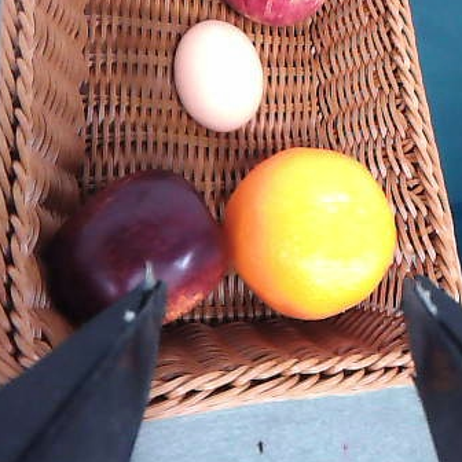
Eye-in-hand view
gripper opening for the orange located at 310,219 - 7.3 cm
